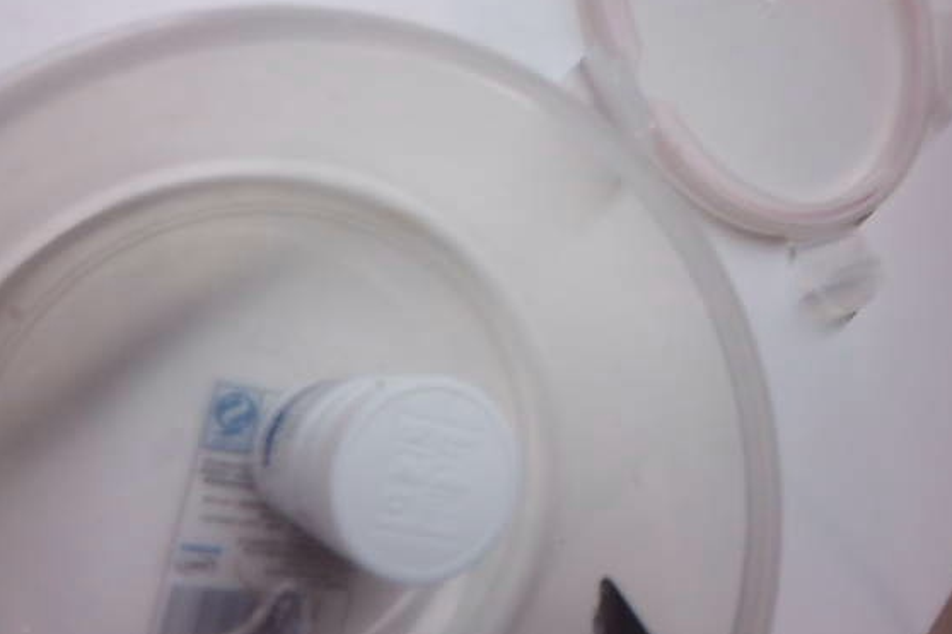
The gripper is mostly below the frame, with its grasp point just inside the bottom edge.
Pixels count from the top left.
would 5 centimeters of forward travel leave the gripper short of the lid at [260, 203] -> Yes.
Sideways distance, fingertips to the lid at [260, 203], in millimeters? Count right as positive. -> -52
